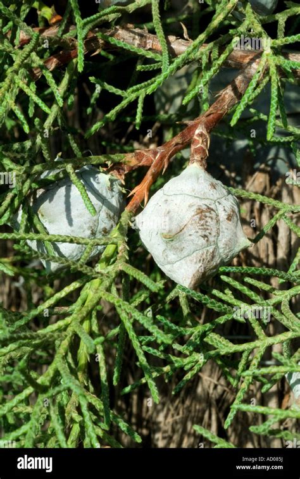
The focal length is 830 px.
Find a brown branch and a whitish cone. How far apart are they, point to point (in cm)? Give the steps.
Brown branch: pixel (186, 136), depth ≈ 16.1 cm
Whitish cone: pixel (192, 226), depth ≈ 14.6 cm
Gap across the image ≈ 1.8 cm
Depth gap = 16.1 - 14.6 = 1.5 cm
Total distance = sqrt(gap across the image^2 + depth gap^2) = sqrt(1.8^2 + 1.5^2) = 2.3 cm
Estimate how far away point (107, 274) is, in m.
0.154
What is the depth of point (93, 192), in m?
0.162
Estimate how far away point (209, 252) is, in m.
0.147
